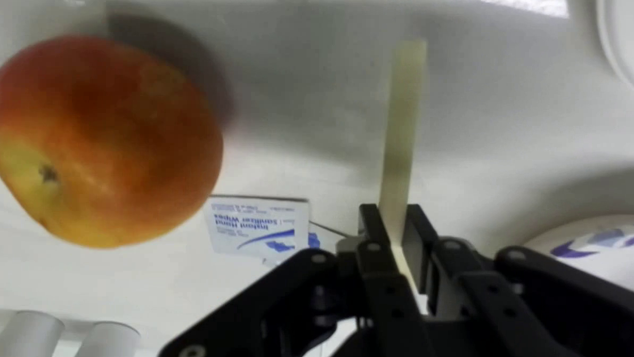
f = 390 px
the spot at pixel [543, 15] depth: 134 millimetres
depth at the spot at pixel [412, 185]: 192 millimetres
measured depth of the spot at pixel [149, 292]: 270 millimetres
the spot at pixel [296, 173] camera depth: 189 millimetres
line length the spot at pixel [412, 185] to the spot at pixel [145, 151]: 124 millimetres
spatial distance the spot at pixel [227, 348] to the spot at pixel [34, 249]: 218 millimetres
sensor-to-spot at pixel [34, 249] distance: 241 millimetres
